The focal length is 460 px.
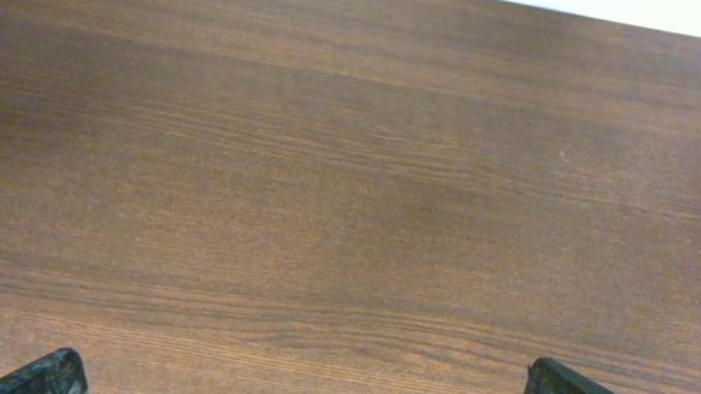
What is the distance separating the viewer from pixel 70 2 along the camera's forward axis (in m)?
0.470

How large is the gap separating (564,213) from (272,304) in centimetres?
29.3

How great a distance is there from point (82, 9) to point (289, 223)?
0.323m

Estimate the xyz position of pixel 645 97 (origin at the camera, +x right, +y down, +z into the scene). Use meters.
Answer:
(0.325, -0.110, 0.538)

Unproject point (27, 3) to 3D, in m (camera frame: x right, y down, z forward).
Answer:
(-0.338, -0.203, 0.461)

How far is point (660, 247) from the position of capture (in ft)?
1.516

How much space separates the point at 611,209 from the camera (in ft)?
1.545

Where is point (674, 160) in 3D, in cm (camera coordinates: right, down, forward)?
(33.9, -3.7, 50.8)

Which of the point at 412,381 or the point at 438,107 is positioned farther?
the point at 438,107

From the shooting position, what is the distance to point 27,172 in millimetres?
390

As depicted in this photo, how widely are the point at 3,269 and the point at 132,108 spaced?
7.15 inches

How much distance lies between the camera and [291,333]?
0.372 meters

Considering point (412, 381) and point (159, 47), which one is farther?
point (159, 47)

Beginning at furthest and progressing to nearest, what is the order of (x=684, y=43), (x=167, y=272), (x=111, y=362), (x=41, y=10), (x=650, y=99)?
(x=684, y=43) > (x=650, y=99) > (x=41, y=10) > (x=167, y=272) > (x=111, y=362)

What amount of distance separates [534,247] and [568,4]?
12.20 inches

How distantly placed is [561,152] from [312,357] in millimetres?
326

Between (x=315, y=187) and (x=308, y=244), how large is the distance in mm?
56

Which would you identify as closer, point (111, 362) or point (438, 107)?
point (111, 362)

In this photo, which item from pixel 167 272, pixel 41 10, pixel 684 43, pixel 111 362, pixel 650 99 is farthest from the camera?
pixel 684 43

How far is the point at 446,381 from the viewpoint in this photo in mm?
377

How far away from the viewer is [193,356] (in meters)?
0.352

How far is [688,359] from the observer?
42.0 cm

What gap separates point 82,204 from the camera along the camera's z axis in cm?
38.7
